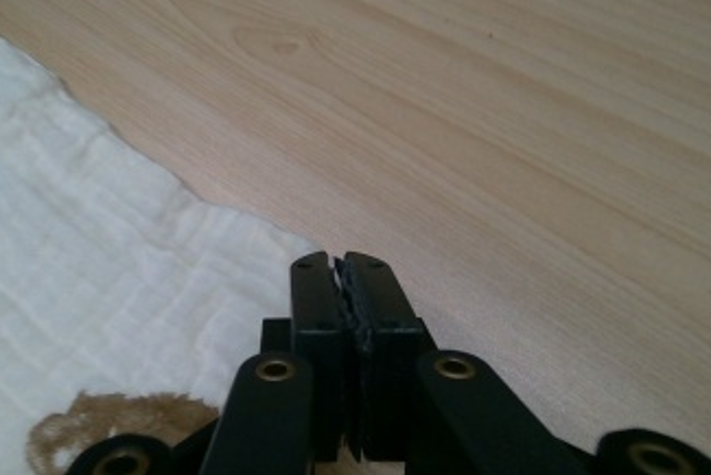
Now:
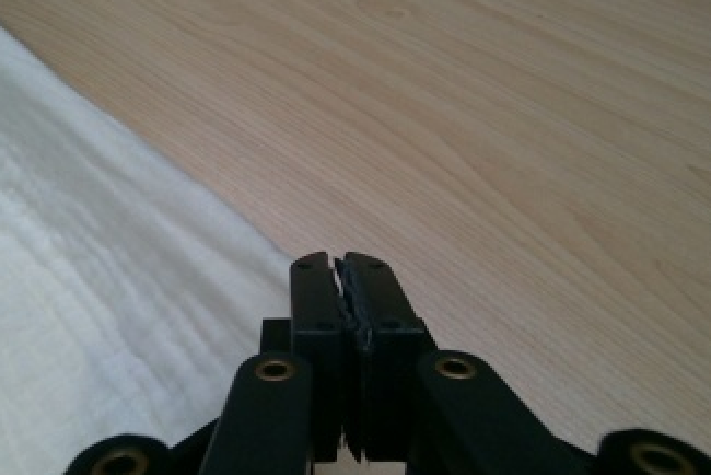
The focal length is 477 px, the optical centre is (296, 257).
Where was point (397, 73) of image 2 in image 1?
[278, 152]
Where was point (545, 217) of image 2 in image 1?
hidden
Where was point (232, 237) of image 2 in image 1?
out of view
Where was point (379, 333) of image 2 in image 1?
on the gripper
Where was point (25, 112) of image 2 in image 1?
out of view
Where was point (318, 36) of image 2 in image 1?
[169, 95]
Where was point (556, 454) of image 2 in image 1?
on the gripper
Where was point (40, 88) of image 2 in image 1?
out of view
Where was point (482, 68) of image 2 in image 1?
[404, 133]
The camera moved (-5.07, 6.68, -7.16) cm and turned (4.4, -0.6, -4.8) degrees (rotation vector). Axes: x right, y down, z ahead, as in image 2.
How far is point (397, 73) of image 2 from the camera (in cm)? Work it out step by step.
In image 1: (278, 152)
Lens distortion: small
Corrected for the turn = (278, 152) rotated by (-4.4, 0.6, 4.8) degrees = (290, 189)
Shift in y = 189 - 73 = 116 px
Pixels from centre = 189 - 257 = -68 px
Depth = (focal length * move down - pixels from centre * move ahead) / shift = (477 * 6.68 - (-68) * (-7.16)) / 116 = (3186.36 - 486.88) / 116 = 2699.48 / 116 = 23.3 cm
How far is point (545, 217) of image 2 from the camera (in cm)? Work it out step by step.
In image 1: hidden, so can't triangulate
Depth by eye ≈ 18.4 cm
